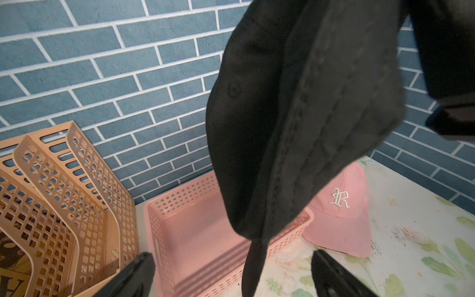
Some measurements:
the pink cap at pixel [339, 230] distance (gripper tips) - 16.1 in
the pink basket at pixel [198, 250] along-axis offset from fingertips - 8.4 in
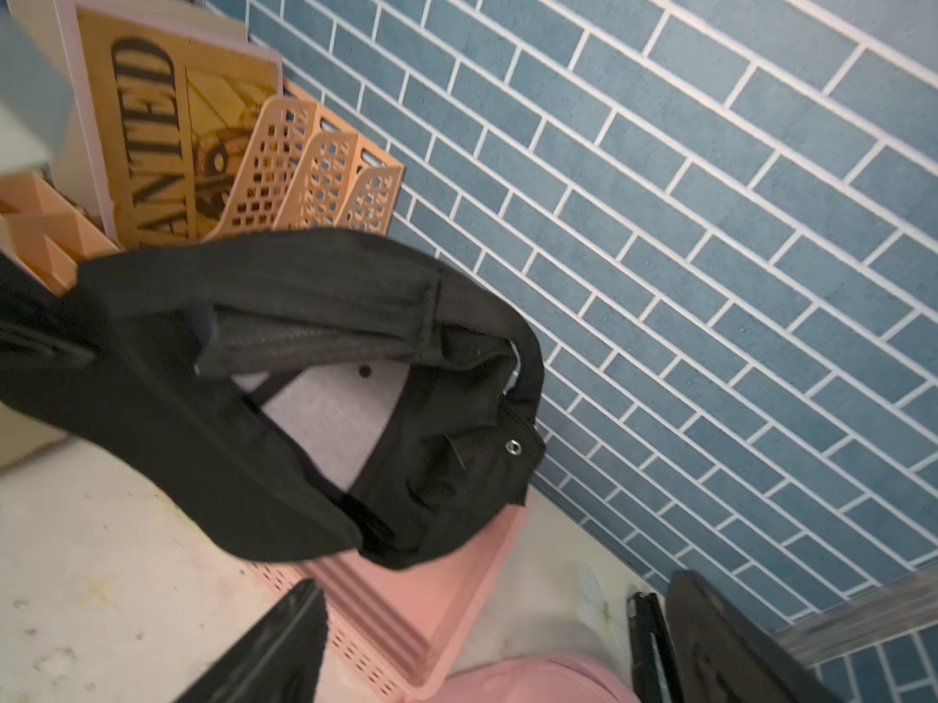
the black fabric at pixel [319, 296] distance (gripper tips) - 4.5 in
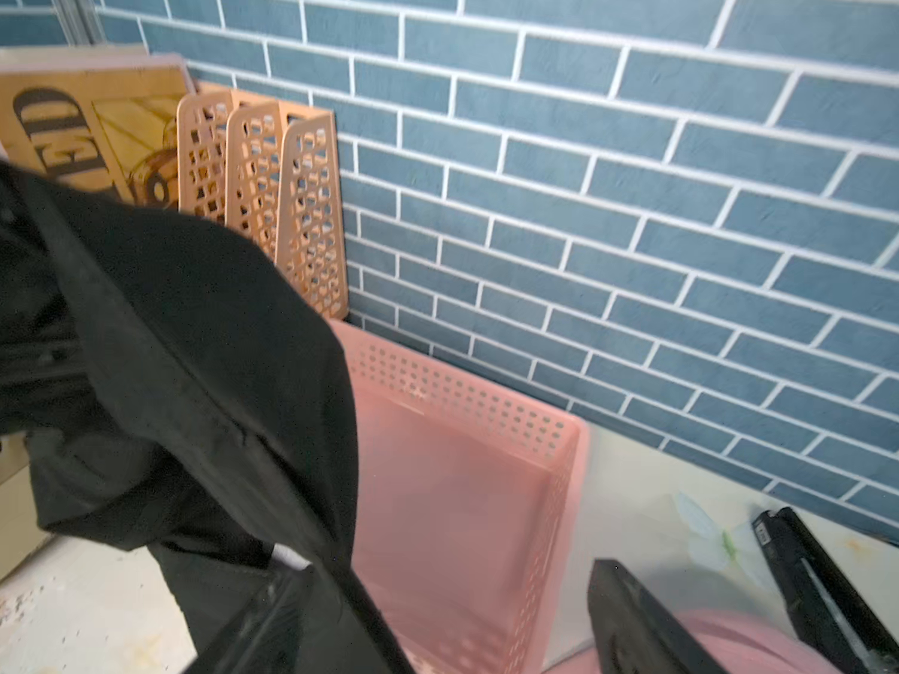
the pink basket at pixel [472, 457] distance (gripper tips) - 15.9 in
